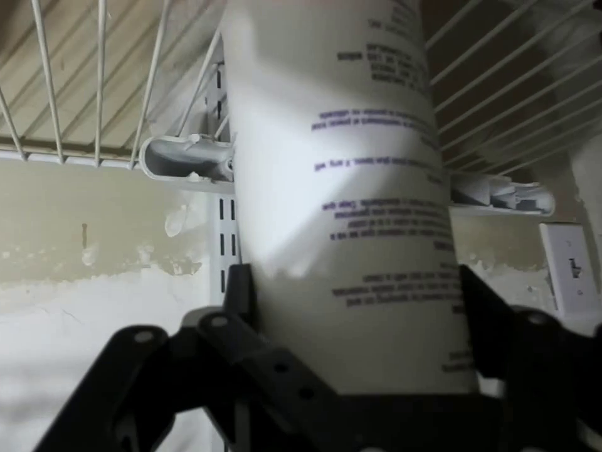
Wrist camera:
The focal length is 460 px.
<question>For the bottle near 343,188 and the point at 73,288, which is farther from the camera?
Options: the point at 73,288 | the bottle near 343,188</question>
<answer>the point at 73,288</answer>
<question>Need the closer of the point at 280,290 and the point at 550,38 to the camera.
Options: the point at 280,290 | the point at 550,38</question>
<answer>the point at 280,290</answer>
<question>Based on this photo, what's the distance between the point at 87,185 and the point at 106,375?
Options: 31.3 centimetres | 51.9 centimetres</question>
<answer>31.3 centimetres</answer>
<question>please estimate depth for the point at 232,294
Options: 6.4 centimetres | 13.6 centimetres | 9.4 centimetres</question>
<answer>13.6 centimetres</answer>
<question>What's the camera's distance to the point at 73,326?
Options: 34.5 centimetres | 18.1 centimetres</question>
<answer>34.5 centimetres</answer>
